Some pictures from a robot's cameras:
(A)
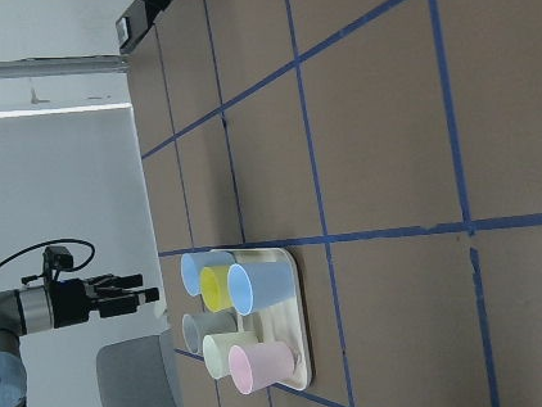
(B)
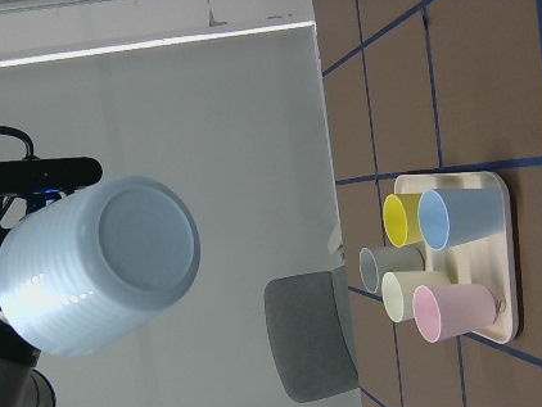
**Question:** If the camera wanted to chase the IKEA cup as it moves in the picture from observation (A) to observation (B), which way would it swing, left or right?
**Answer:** right

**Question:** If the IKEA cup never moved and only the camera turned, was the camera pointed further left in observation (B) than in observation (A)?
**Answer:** yes

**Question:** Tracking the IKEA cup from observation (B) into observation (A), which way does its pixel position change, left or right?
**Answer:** left

